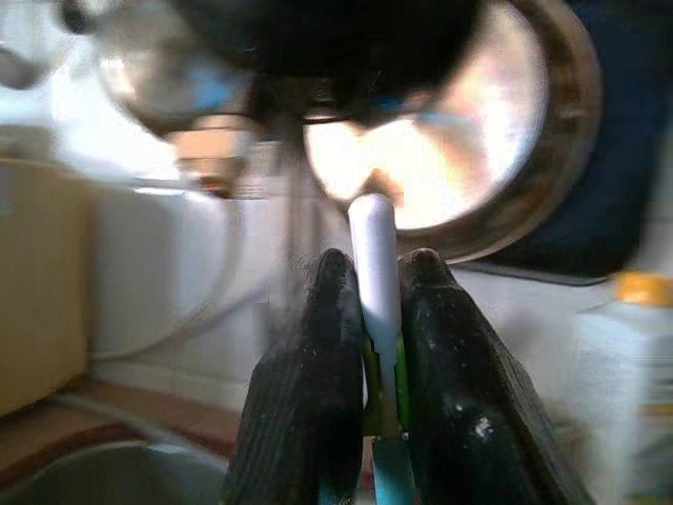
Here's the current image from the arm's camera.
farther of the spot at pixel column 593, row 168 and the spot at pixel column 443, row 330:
the spot at pixel column 593, row 168
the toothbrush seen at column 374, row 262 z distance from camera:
75 mm
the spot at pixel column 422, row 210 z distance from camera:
376 mm
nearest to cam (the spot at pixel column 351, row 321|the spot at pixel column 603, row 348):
the spot at pixel column 351, row 321
